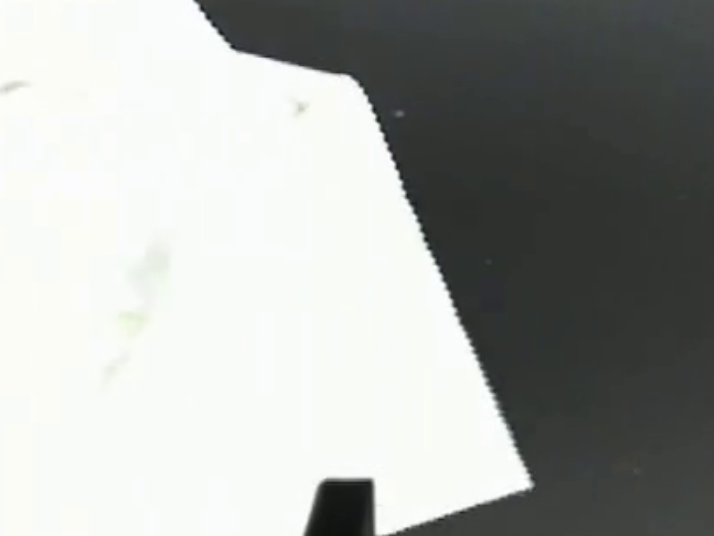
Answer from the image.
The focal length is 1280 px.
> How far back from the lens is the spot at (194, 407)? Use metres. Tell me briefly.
0.469 meters, roughly.
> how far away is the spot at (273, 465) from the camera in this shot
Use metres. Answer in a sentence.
It's roughly 0.477 meters from the lens.
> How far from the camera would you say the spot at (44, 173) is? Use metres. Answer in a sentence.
The spot at (44, 173) sits about 0.438 meters away.
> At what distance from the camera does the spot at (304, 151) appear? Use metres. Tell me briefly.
0.434 meters.
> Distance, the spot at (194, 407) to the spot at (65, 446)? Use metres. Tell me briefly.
Roughly 0.050 meters.
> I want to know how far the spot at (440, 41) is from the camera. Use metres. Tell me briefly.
About 0.421 meters.
